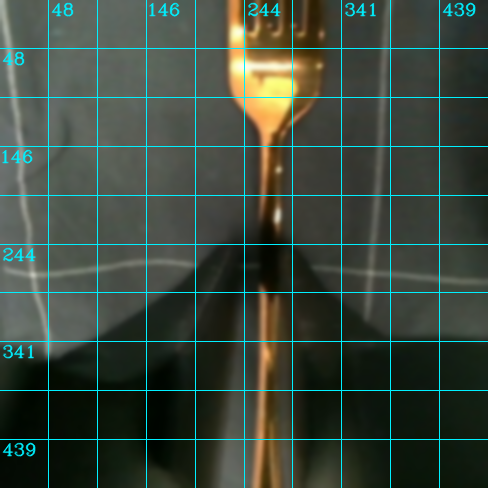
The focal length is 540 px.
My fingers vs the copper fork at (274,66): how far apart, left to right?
right 0.4 centimetres
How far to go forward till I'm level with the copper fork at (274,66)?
2.3 centimetres
